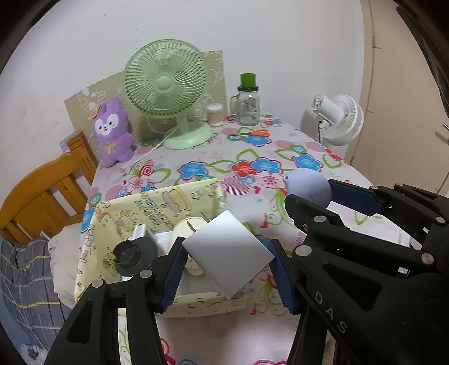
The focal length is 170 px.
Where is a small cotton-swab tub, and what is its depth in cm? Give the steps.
Pixel: (215, 115)
Edge pixels: (206, 116), (225, 114)
Span in pixels = sqrt((225 - 206)**2 + (116 - 114)**2) = 19 px
Physical span ~ 6.6 cm
Distance from the camera = focal length * physical span / span in pixels = 170 * 6.6 / 19 = 59.1 cm
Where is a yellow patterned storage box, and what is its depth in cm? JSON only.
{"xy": [157, 205], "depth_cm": 23.2}
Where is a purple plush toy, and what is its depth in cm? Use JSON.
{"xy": [112, 132], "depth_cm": 41.7}
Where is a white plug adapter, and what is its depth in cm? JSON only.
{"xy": [227, 254], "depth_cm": 9.7}
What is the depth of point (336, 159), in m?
0.403
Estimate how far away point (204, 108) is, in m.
0.598
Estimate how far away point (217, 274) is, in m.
0.090
